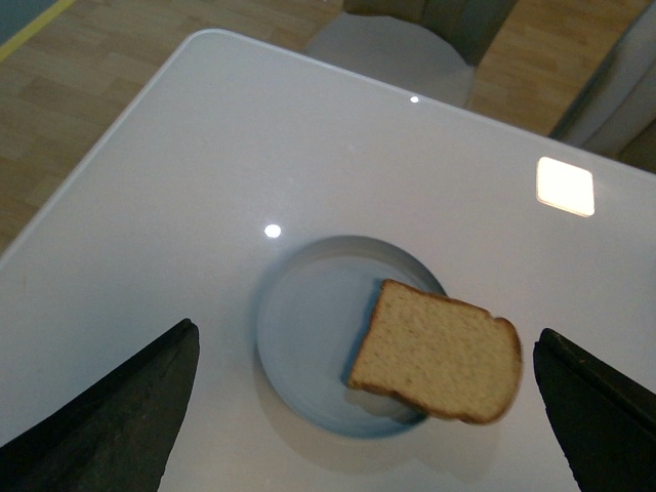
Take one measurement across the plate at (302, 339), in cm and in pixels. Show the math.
Actual size ≈ 20.4 cm
Edge pixels: (330, 430), (359, 236)
Size in pixels = √((359 − 330)² + (430 − 236)²) = 196 px
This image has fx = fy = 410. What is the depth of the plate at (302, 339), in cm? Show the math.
Distance from the camera = focal length × actual size ÷ size in pixels = 410 × 20.4 ÷ 196 = 42.7 cm
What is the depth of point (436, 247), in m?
0.484
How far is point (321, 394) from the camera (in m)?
0.375
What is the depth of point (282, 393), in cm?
36.6
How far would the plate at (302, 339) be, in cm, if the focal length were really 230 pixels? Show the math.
Distance from the camera = focal length × actual size ÷ size in pixels = 230 × 20.4 ÷ 196 = 23.9 cm
